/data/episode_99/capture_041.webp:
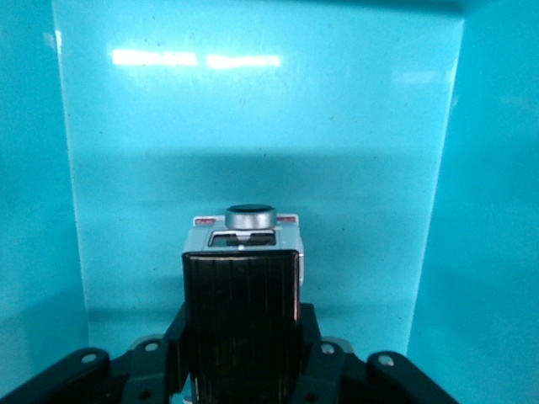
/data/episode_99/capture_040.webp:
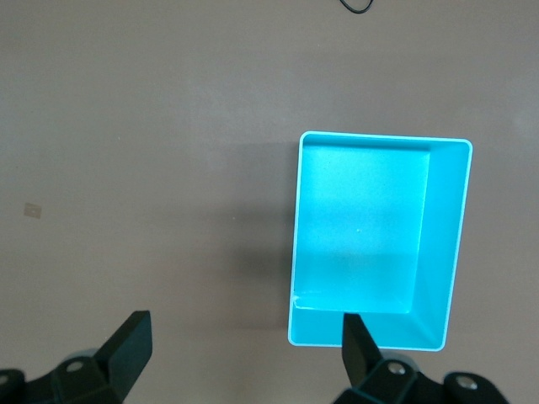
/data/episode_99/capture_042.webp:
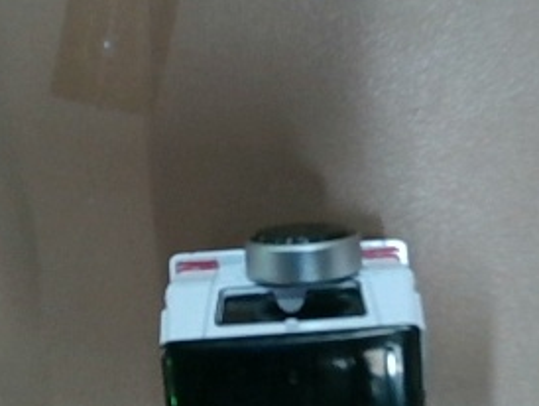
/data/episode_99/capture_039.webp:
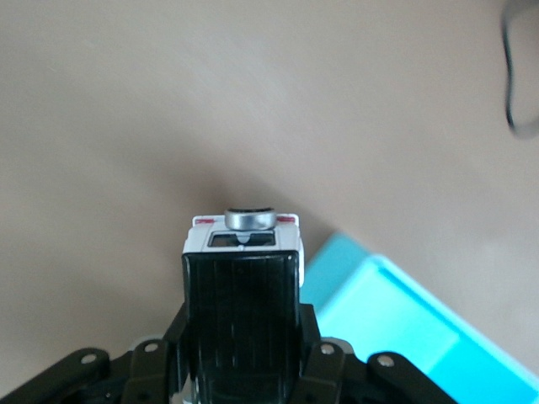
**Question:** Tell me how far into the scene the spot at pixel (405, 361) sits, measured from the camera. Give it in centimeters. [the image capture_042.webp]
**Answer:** Close to 12.4 cm.

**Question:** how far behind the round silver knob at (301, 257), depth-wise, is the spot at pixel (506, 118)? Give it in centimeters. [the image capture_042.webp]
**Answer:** 3.1 cm.

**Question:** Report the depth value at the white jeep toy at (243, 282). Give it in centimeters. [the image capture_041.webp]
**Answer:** 12.0 cm, roughly.

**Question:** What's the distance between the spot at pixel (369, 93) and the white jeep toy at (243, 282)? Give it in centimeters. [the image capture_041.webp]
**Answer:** It comes to 12.9 cm.

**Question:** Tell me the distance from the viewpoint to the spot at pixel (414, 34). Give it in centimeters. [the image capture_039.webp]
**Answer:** Close to 31.9 cm.

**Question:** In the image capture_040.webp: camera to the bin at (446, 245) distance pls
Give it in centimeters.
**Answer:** About 49.5 cm.

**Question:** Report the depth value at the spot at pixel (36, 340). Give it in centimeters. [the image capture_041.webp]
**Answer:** 15.5 cm.

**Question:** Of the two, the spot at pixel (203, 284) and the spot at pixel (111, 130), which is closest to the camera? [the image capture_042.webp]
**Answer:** the spot at pixel (203, 284)

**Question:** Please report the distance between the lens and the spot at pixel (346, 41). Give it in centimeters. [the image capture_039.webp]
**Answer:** Estimated at 31.4 cm.

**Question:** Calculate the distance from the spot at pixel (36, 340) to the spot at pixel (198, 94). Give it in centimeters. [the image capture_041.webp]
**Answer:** I get 14.5 cm.

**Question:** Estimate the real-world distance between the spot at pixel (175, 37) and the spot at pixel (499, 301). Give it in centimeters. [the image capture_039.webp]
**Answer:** Around 47.2 cm.

